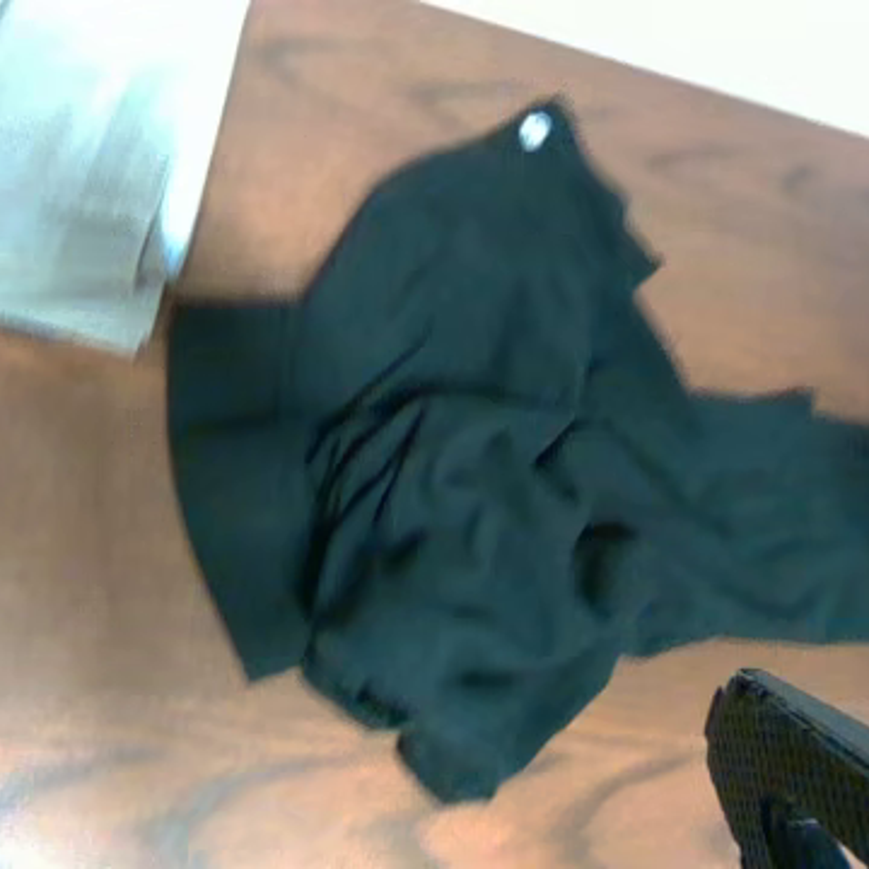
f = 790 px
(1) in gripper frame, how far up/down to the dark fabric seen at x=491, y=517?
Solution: down: 134 millimetres
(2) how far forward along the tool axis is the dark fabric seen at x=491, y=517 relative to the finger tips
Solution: 260 millimetres
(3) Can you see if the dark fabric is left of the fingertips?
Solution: nope
